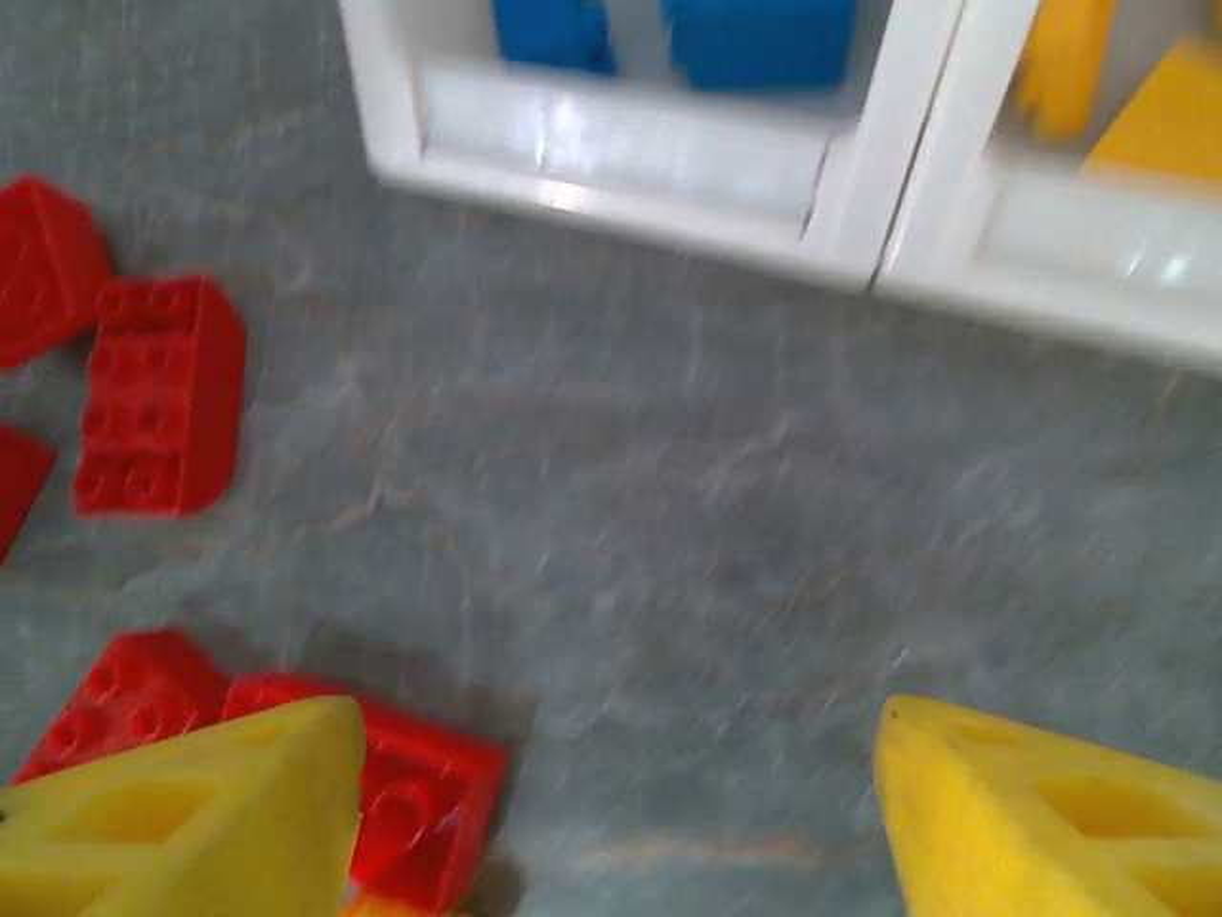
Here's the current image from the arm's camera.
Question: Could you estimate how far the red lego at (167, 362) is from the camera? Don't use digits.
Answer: Seven inches

